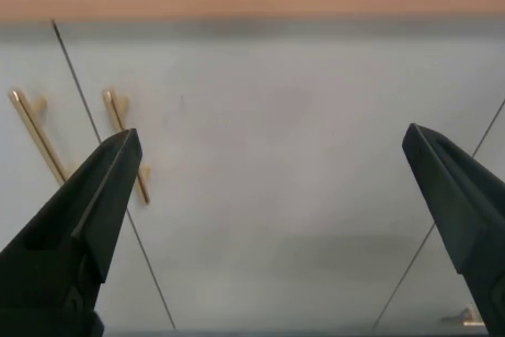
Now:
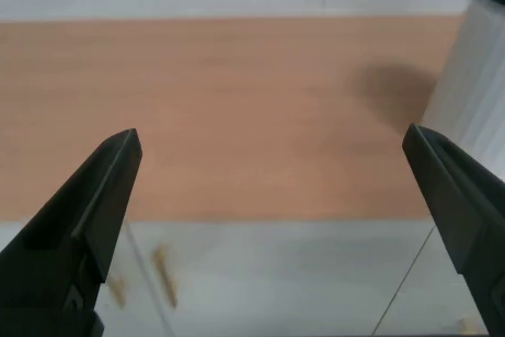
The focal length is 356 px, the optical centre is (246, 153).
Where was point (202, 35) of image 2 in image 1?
out of view
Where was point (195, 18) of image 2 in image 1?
out of view
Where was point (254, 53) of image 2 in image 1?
out of view
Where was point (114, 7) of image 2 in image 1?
out of view
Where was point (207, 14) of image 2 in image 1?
out of view
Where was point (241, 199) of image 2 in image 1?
out of view
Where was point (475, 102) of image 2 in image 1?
out of view
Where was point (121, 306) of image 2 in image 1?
hidden
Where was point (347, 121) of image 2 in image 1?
out of view
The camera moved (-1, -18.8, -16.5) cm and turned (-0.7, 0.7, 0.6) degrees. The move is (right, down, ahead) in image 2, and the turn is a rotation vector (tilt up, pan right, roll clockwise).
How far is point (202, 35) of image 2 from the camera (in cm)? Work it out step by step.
Same point in image 1: out of view, so can't triangulate
Estimated depth ≈ 75.0 cm
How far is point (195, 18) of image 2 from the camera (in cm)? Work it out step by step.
Same point in image 1: out of view, so can't triangulate
Estimated depth ≈ 82.8 cm
